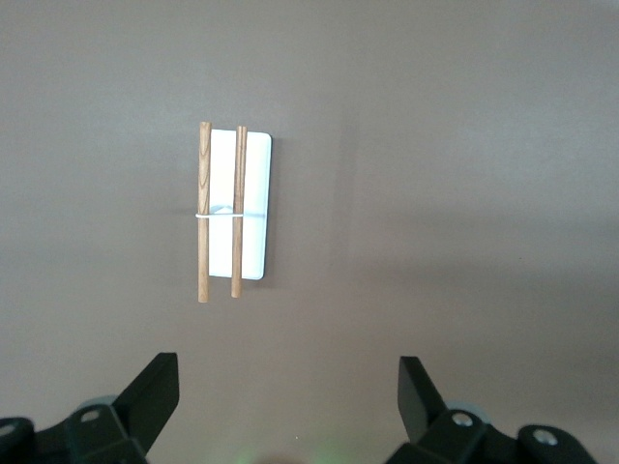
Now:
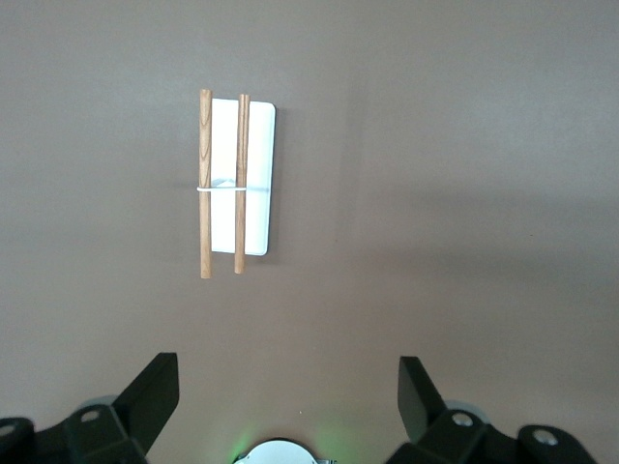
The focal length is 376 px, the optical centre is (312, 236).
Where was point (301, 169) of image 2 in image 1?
[296, 196]
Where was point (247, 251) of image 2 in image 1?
[243, 276]
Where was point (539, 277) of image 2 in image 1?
[529, 299]
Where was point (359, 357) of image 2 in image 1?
[355, 380]
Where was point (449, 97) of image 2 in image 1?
[436, 127]
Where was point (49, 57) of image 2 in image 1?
[57, 91]
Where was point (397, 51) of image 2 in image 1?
[387, 85]
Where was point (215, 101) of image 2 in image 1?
[213, 131]
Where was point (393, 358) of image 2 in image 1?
[388, 381]
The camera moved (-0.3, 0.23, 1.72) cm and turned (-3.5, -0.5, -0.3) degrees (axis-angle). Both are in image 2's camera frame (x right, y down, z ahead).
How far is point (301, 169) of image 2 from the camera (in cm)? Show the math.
Match in image 1: (296, 196)
Lens distortion: small
Without the rotation = (296, 196) rotated by (3.5, 0.5, 0.3) degrees = (299, 173)
Disparity in y = 173 - 169 = 4 px, too small to triangulate
Estimated depth ~ 58.9 cm
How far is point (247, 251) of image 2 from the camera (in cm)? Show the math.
Match in image 1: (243, 276)
Lens distortion: small
Without the rotation = (243, 276) rotated by (3.5, 0.5, 0.3) degrees = (247, 252)
Disparity in y = 252 - 251 = 1 px, too small to triangulate
Estimated depth ~ 61.9 cm
